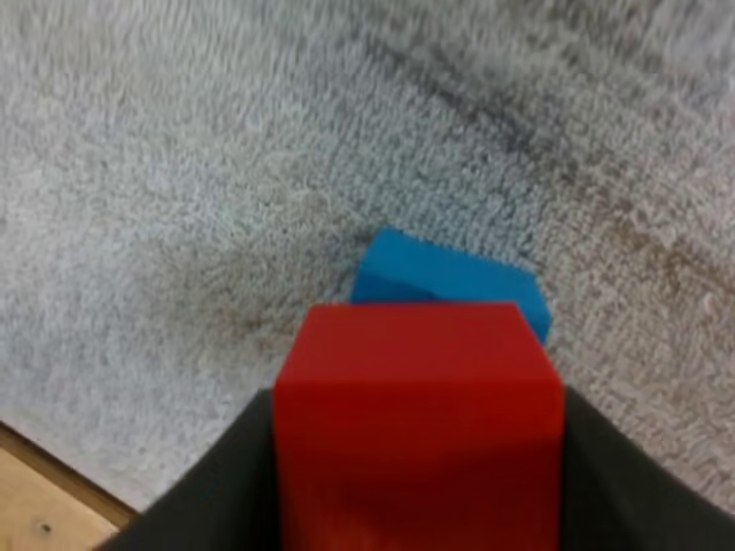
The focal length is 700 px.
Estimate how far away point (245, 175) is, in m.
0.18
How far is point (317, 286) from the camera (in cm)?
18.9
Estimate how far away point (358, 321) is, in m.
0.13
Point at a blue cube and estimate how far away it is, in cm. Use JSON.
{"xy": [448, 281], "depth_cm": 15.1}
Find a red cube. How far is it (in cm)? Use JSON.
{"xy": [419, 426], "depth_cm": 10.2}
